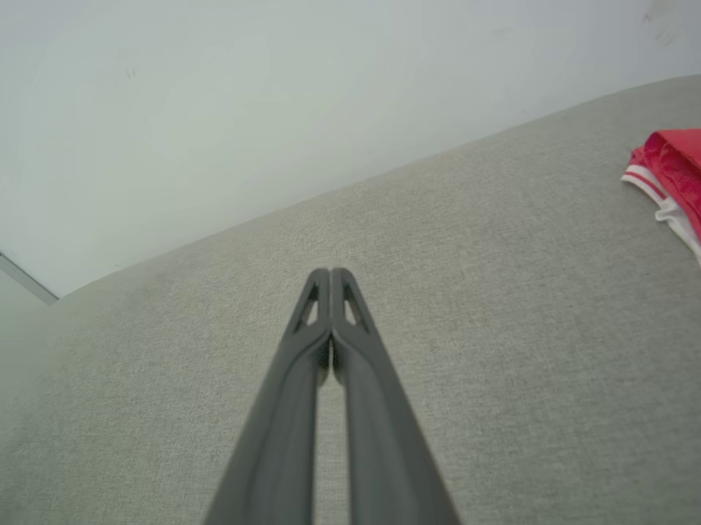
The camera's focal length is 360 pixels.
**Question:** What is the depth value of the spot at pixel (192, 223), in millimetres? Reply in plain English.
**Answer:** Looking through the camera, the spot at pixel (192, 223) is about 751 mm away.

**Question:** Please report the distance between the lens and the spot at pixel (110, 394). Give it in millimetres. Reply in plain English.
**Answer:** Measured from the camera, the spot at pixel (110, 394) is 326 mm away.

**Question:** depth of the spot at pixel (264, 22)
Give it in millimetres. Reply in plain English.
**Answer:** In camera coordinates, the spot at pixel (264, 22) has a depth of 515 mm.

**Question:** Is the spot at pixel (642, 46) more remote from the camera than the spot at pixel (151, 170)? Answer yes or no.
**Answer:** No

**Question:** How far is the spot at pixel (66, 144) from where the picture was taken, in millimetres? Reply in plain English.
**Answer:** The camera sees the spot at pixel (66, 144) at a depth of 648 mm.

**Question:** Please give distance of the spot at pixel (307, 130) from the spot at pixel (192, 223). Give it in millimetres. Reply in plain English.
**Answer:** The distance of the spot at pixel (307, 130) from the spot at pixel (192, 223) is about 335 mm.

